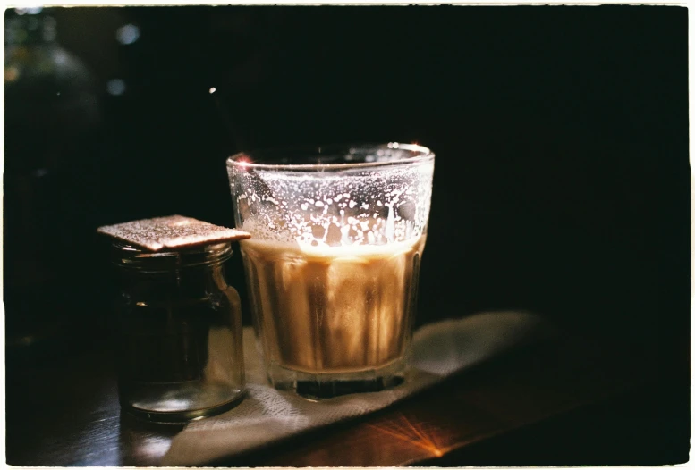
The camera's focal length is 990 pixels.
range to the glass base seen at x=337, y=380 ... 41.7 centimetres
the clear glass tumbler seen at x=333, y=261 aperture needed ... 7.3 centimetres
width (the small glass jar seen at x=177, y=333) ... 5.1 centimetres
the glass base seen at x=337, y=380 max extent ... 5.7 centimetres
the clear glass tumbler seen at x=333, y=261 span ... 10.3 centimetres
